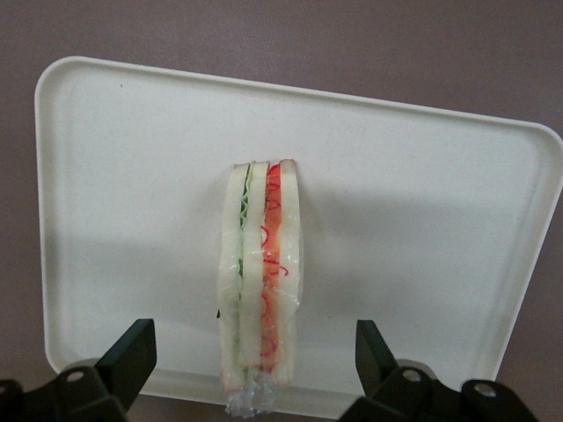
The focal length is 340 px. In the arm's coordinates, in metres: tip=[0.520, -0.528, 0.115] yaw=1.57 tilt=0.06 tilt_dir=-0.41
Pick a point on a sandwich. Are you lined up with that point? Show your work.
Sandwich: pixel (261, 281)
Spot straight below the gripper: (262, 302)
Gap right in the picture ≈ 0.000 m
Gap up in the picture ≈ 0.010 m
Picture right, in the arm's axes = (cos(yaw), sin(yaw)) = (cos(1.57), sin(1.57)) = (0.001, 1.000)
Picture up, in the arm's axes = (-sin(yaw), cos(yaw)) = (-1.000, 0.001)
Move = gap right * picture right + gap up * picture up = 0.000 * (0.001, 1.000) + 0.010 * (-1.000, 0.001) = (-0.010, 0.000) m
New position = tip + move = (0.520, -0.528) + (-0.010, 0.000) = (0.510, -0.528) m
Length of the move = sqrt((-0.010)^2 + 0.000^2) = 0.010 m
Lined up (within 0.02 m)? 0.010 < 0.02, so yes
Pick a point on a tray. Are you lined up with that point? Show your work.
Tray: pixel (133, 176)
Spot straight below the gripper: (262, 302)
Gap right in the picture ≈ -0.103 m
Gap up in the picture ≈ 0.061 m
Picture right, in the arm's axes = (cos(yaw), sin(yaw)) = (cos(1.57), sin(1.57)) = (0.001, 1.000)
Picture up, in the arm's axes = (-sin(yaw), cos(yaw)) = (-1.000, 0.001)
Move = gap right * picture right + gap up * picture up = -0.103 * (0.001, 1.000) + 0.061 * (-1.000, 0.001) = (-0.061, -0.103) m
New position = tip + move = (0.520, -0.528) + (-0.061, -0.103) = (0.459, -0.631) m
Length of the move = sqrt((-0.061)^2 + (-0.103)^2) = 0.120 m
Lined up (within 0.02 m)? 0.120 >= 0.02, so no
